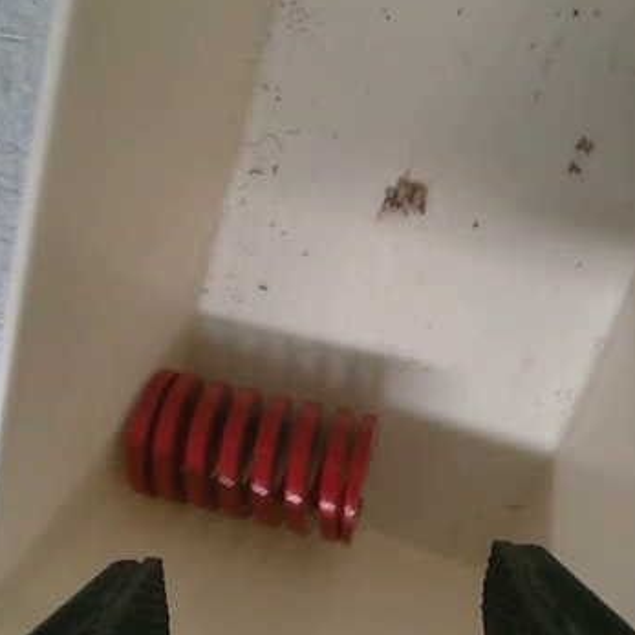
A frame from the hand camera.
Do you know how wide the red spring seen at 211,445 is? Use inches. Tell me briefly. The true width of the red spring seen at 211,445 is 1.1 inches.
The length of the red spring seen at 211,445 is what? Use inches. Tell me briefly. Tip to tip, the red spring seen at 211,445 measures about 2.0 inches.
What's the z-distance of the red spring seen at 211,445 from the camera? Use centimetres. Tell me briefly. The estimated depth of the red spring seen at 211,445 from the camera is 15.2 centimetres.
